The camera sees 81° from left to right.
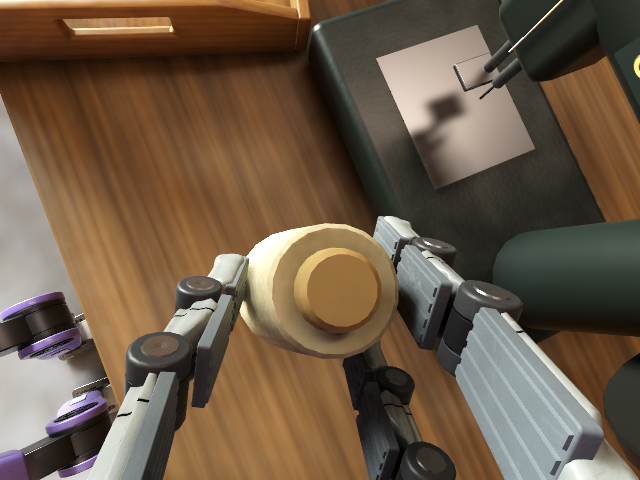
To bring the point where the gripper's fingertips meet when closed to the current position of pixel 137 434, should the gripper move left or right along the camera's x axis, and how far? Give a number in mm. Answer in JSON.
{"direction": "left", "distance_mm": 27}

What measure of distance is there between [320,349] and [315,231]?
0.031m

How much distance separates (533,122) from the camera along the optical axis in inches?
12.76

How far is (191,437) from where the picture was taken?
0.304 m

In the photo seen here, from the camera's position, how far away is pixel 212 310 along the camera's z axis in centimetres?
11.2

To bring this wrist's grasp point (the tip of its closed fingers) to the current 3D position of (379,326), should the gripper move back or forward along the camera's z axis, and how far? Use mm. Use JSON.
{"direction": "back", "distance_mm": 46}

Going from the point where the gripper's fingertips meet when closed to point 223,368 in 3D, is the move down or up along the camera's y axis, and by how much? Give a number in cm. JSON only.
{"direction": "down", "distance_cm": 8.1}

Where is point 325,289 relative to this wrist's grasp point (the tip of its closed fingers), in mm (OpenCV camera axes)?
(7, -15, -57)

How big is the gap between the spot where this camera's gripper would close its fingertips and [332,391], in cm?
20.7

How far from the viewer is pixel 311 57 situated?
33.6 cm

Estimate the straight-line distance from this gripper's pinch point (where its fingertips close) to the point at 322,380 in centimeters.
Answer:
20.2

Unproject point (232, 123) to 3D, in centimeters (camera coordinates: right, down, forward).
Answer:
(-8.0, -10.6, 34.0)

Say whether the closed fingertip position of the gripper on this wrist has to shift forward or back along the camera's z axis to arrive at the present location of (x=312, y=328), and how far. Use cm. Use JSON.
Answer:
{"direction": "back", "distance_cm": 4.9}

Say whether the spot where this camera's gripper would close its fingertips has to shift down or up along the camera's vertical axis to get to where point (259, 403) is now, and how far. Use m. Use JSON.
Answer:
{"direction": "down", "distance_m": 0.111}

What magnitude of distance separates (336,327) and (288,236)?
36 millimetres

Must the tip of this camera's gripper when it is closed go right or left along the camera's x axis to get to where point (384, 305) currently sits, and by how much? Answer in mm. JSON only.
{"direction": "right", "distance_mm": 23}

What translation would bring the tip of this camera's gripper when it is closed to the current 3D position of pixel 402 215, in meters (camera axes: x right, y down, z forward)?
(0.072, -0.046, 0.155)

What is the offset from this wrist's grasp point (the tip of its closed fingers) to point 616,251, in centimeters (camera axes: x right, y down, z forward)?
(16.7, -2.1, 5.8)

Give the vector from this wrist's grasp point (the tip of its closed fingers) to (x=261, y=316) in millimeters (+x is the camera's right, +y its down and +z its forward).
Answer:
(-12, -3, -27)

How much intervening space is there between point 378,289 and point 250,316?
8.2 cm
